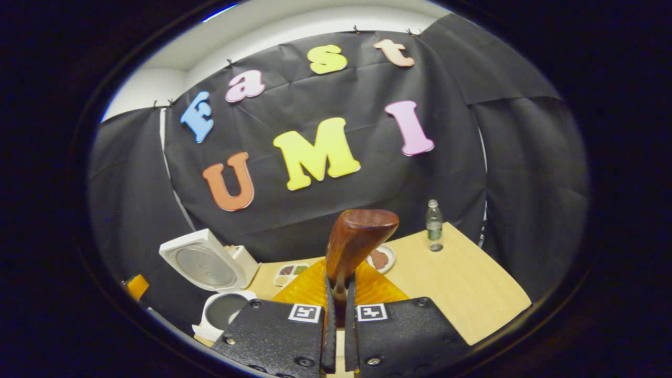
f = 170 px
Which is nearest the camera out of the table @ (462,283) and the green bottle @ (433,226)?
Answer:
table
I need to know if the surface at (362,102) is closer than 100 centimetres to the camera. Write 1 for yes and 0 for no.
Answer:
1
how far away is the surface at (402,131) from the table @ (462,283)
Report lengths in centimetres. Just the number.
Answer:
74.3
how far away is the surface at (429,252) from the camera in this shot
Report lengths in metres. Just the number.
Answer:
0.537
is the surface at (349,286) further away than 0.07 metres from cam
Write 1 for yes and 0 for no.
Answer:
1
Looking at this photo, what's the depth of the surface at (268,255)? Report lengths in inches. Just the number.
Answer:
32.1
